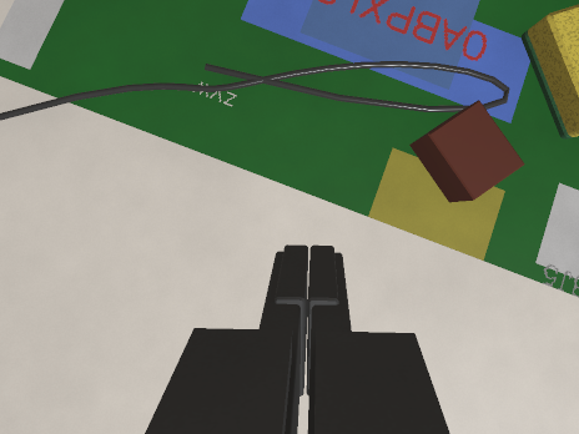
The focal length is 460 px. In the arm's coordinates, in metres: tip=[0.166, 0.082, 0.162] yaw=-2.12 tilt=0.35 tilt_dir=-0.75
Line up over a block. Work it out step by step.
Block: pixel (467, 154)
Where the gripper would land: (298, 256)
Offset right in the image ≈ 0.077 m
Offset up in the image ≈ 0.051 m
Image right, in the arm's axes = (cos(yaw), sin(yaw)) = (cos(-2.12), sin(-2.12)) = (-0.522, -0.853)
Image up, in the arm's axes = (-sin(yaw), cos(yaw)) = (0.853, -0.522)
Move = offset right * image right + offset up * image up = 0.077 * (-0.522, -0.853) + 0.051 * (0.853, -0.522) = (0.003, -0.092) m
Target = tip + move = (0.166, 0.082) + (0.003, -0.092) = (0.169, -0.010) m
Distance to move = sqrt(0.003^2 + (-0.092)^2) = 0.092 m
Lined up before the move (within 0.02 m)? 0.092 >= 0.02, so no
